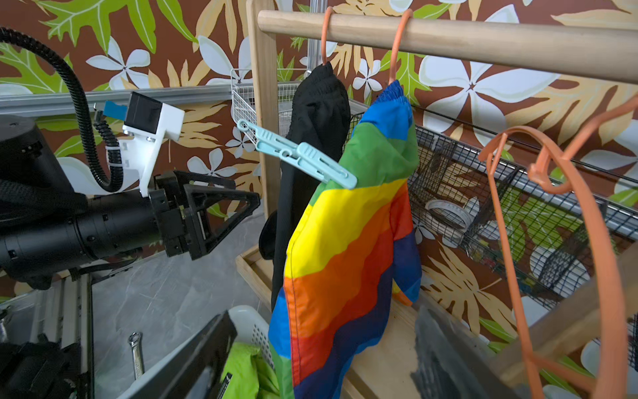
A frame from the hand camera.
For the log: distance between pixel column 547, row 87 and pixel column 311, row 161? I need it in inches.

16.8 inches

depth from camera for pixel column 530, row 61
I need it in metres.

0.180 metres

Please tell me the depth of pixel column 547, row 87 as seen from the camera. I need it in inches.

14.0 inches

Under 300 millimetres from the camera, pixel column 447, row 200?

no

